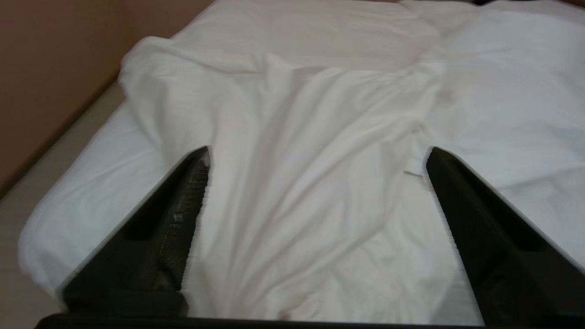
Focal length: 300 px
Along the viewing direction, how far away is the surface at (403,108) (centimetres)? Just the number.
50.7
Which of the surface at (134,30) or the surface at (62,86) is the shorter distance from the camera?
surface at (62,86)
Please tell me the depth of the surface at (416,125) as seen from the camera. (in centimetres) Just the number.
50.3
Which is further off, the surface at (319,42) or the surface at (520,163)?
surface at (319,42)
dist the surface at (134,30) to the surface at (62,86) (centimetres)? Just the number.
97.6
